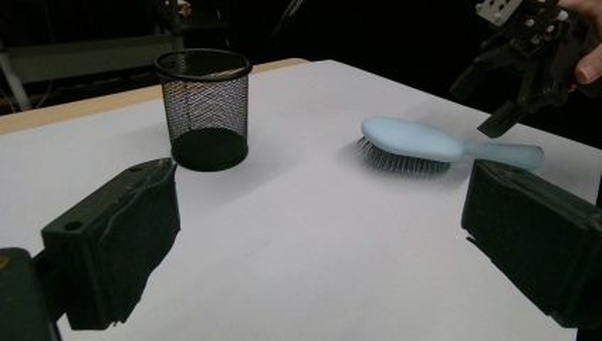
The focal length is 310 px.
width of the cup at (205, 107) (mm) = 76
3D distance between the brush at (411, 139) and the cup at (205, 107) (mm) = 216
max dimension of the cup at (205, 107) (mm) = 126
